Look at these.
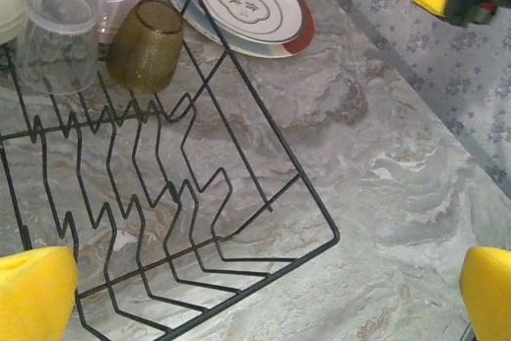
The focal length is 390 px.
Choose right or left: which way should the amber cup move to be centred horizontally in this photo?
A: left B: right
B: right
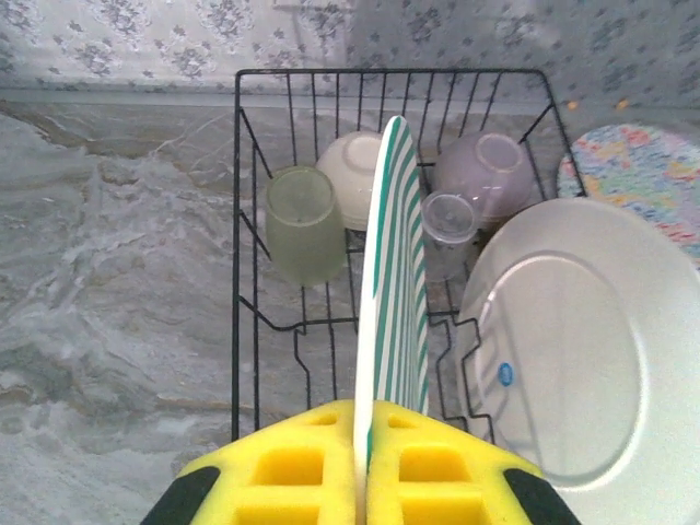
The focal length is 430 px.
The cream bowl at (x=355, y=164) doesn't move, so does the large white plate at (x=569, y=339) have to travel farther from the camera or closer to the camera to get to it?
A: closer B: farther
B: farther
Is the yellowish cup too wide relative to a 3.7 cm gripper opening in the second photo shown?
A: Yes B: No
A: Yes
